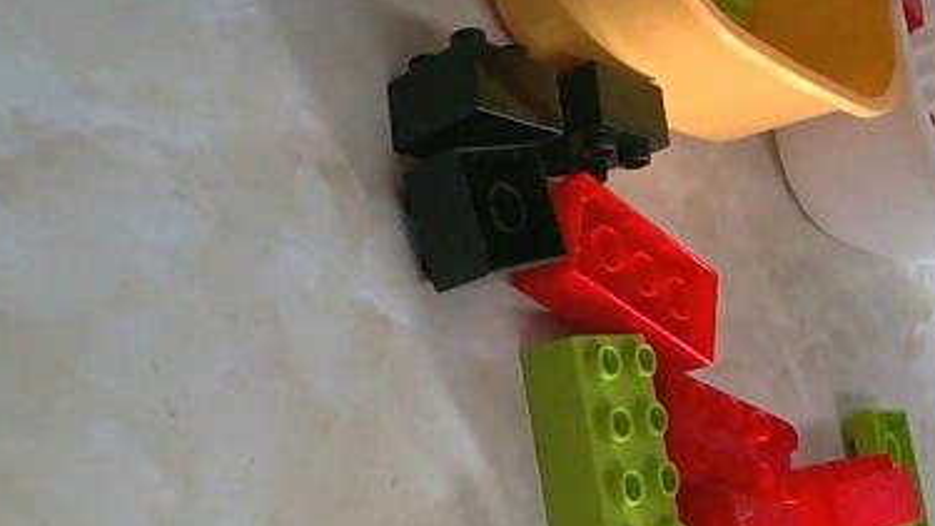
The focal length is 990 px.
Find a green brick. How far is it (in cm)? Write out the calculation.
Pixel: (607, 454)
Edge pixels: (538, 473), (664, 451)
Apparent span = √((664 − 538)² + (473 − 451)²) = 128 px
Actual span ≈ 3.5 cm
Distance = focal length × actual span ÷ apparent span = 990 × 3.5 ÷ 128 = 27.1 cm
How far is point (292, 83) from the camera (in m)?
0.23
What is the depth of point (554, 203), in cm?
26.6
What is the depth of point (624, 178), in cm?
32.3
